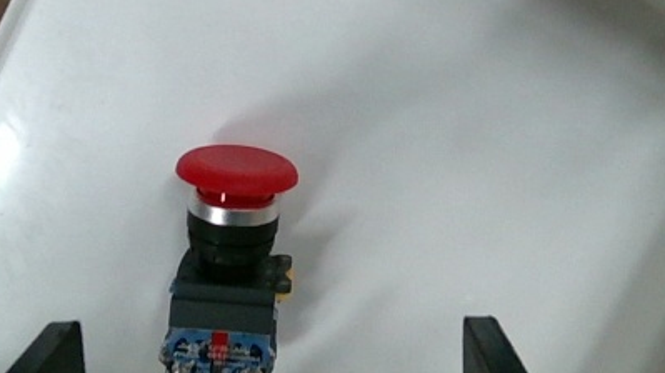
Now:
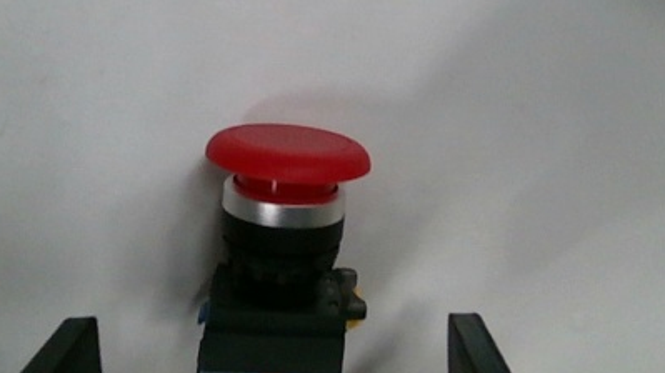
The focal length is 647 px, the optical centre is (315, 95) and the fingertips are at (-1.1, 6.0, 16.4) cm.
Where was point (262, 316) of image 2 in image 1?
[214, 288]
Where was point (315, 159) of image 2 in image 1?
[255, 176]
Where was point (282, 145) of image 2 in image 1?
[231, 165]
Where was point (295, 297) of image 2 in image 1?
[239, 275]
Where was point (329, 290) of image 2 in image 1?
[267, 271]
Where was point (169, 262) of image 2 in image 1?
[150, 243]
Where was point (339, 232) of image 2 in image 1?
[274, 228]
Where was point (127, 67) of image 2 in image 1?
[121, 98]
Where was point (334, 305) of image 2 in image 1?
[269, 282]
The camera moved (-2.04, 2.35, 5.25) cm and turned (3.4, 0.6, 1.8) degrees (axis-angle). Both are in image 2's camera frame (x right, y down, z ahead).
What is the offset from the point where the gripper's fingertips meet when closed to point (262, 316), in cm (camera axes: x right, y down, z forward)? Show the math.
Match in image 1: (214, 288)
Lens distortion: small
Without the rotation = (214, 288) rotated by (-3.4, -0.6, -1.8) degrees = (212, 334)
Disparity in x = 212 − 262 = -50 px
Pixels from centre = 212 − 315 = -103 px
Depth = (focal length × move right − pixels from centre × move ahead) / disparity = (647 × (-2.04) − (-103) × 5.25) / (-50) = (-1319.88 − (-540.75)) / (-50) = -779.13 / (-50) = 15.6 cm
Right of the camera = (x − centre x) × depth / focal length = (262 − 315) × 15.6 / 647 = -1.3 cm
Down from the camera = (y − centre y) × depth / focal length = (316 − 95) × 15.6 / 647 = 5.3 cm
Offset = (right, down, depth) − fingertips = (-1.3, 5.3, 15.6) − (-1.1, 6.0, 16.4) = (-0.2, -0.7, -0.8) cm
If I closed now, would that point be between the fingertips? yes
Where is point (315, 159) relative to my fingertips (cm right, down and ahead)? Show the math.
Match in image 1: (255, 176)
Lens distortion: small
Without the rotation = (255, 176) rotated by (-3.4, -0.6, -1.8) degrees = (251, 217)
Disparity in x = 251 − 315 = -64 px
Pixels from centre = 251 − 315 = -64 px
Depth = (focal length × move right − pixels from centre × move ahead) / disparity = (647 × (-2.04) − (-64) × 5.25) / (-64) = (-1319.88 − (-336)) / (-64) = -983.88 / (-64) = 15.4 cm
Right of the camera = (x − centre x) × depth / focal length = (315 − 315) × 15.4 / 647 = 0.0 cm
Down from the camera = (y − centre y) × depth / focal length = (159 − 95) × 15.4 / 647 = 1.5 cm
Offset = (right, down, depth) − fingertips = (0.0, 1.5, 15.4) − (-1.1, 6.0, 16.4) = (1.1, -4.5, -1.0) cm
If I closed now, would that point be between the fingertips? no
